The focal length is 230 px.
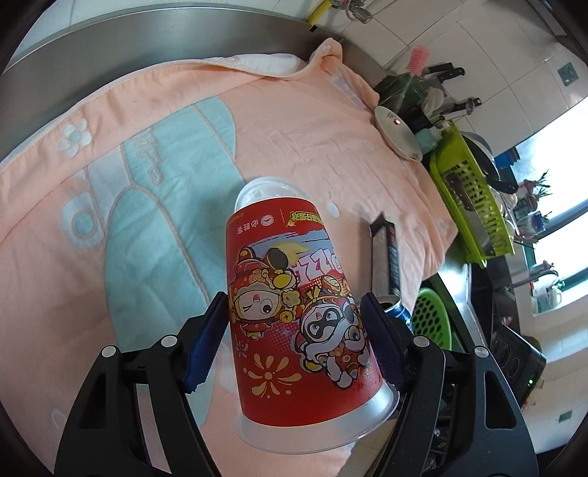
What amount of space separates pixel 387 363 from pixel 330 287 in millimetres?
45

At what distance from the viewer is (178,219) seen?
7.07 inches

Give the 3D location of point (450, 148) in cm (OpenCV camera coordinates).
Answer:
(40.2, -23.2, 45.6)

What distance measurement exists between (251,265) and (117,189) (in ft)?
0.506

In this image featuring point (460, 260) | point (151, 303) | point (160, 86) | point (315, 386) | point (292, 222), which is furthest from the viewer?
point (460, 260)

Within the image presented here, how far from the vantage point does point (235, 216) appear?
133mm

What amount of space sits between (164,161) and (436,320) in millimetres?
634

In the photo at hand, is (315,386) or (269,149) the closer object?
(315,386)

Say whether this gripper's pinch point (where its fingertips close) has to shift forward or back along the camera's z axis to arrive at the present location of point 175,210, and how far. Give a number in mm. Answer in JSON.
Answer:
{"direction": "forward", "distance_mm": 50}

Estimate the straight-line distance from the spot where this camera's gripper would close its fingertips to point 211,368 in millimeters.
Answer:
99

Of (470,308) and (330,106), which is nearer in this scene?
(330,106)

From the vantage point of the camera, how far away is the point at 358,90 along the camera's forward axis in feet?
1.611

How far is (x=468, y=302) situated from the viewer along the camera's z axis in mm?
501

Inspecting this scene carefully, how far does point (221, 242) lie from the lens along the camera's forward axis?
19.5 centimetres

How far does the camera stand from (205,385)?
14.1 centimetres

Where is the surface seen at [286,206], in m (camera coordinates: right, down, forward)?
(-0.005, -0.018, 0.129)

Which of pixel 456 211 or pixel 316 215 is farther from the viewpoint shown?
pixel 456 211

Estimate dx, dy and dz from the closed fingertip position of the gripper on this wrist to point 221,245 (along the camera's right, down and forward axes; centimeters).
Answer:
(-6.6, -2.7, 6.3)

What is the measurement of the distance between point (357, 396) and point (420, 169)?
23.18 inches

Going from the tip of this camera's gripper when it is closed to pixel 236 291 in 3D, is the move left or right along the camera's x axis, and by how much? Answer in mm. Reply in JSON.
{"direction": "left", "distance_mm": 29}

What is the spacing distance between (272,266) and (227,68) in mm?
301

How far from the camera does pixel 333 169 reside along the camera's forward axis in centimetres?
32.2

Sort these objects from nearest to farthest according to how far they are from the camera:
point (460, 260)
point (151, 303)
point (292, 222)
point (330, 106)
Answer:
1. point (292, 222)
2. point (151, 303)
3. point (330, 106)
4. point (460, 260)

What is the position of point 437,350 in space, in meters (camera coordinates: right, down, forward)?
(0.053, 0.043, 0.065)

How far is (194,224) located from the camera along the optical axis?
7.35 inches

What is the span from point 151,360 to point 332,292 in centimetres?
8.3

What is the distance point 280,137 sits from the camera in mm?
287
